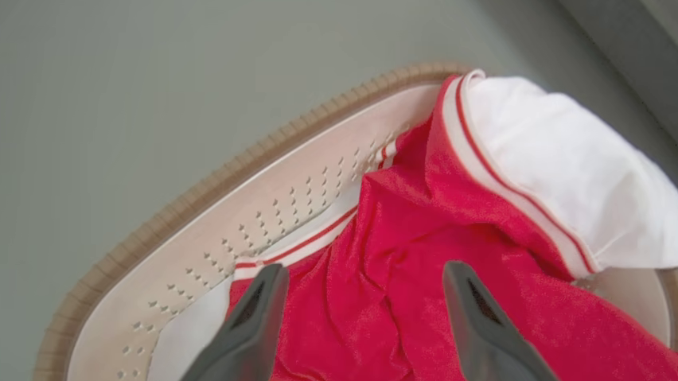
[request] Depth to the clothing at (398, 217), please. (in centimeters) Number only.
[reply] 26.4
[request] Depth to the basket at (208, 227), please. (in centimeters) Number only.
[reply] 20.7
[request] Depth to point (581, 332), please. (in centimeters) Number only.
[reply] 20.5
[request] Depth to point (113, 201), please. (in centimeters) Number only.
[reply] 33.5
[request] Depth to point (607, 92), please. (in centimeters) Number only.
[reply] 42.7
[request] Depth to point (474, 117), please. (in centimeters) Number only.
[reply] 21.0
